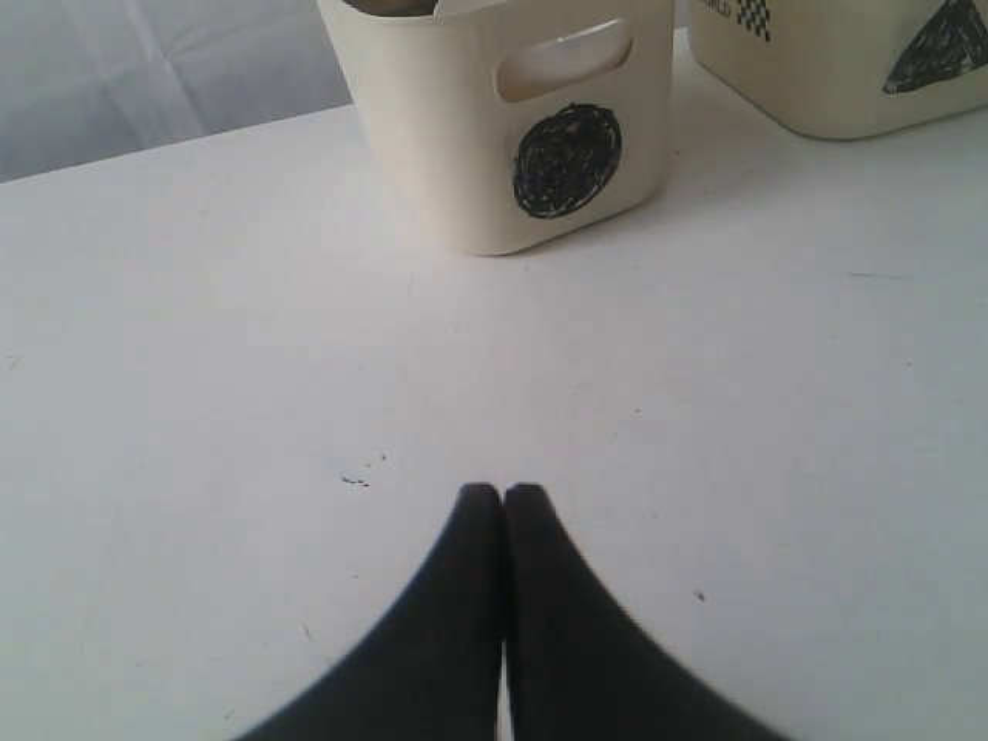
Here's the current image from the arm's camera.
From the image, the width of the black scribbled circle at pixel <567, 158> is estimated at 2.7 inches.
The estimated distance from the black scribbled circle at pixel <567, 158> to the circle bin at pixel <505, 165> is 1.5 inches.
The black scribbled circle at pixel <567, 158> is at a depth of 16.9 inches.
